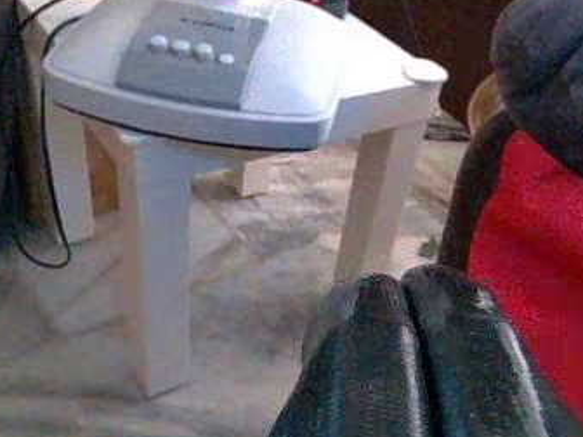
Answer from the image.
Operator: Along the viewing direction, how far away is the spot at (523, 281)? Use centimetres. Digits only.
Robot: 31.6
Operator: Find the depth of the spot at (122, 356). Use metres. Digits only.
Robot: 0.849
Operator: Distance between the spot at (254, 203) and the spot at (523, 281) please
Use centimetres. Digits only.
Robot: 79.4
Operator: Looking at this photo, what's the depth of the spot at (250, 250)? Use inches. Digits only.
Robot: 39.7
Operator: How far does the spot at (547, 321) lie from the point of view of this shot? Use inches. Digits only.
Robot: 11.8
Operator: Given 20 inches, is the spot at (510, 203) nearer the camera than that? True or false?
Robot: True
